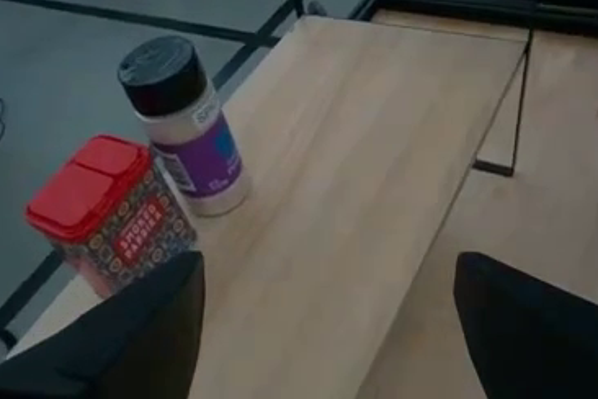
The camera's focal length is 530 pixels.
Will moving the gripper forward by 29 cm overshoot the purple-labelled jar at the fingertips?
yes
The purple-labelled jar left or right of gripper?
left
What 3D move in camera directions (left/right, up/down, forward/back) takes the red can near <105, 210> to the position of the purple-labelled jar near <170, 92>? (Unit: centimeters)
right: 3.1 cm; up: 6.2 cm; forward: 0.9 cm
